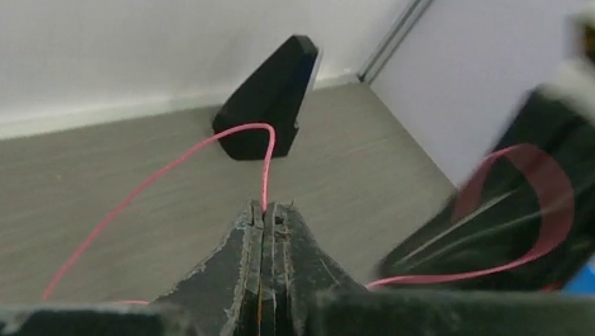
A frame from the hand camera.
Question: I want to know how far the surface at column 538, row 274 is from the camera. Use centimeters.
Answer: 28.1 cm or so.

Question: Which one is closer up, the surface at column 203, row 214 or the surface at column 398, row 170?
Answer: The surface at column 203, row 214 is in front.

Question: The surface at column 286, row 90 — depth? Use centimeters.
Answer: That's 76.2 cm.

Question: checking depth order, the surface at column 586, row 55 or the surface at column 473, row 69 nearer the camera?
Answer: The surface at column 586, row 55 is the nearer one.

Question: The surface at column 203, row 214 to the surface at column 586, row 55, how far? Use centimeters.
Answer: roughly 55.2 cm

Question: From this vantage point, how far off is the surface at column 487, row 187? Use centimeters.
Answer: Somewhere near 27.5 cm.

